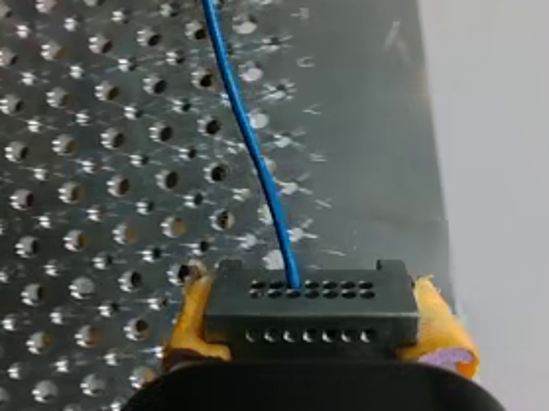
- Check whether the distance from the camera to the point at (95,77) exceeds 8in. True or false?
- True
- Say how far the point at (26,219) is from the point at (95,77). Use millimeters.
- Straight line: 66mm.
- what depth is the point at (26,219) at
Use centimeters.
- It's about 25.2cm away.
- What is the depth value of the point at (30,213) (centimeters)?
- 25.2cm.
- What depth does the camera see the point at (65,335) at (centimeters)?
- 24.9cm, roughly.
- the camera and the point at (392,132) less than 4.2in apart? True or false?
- False
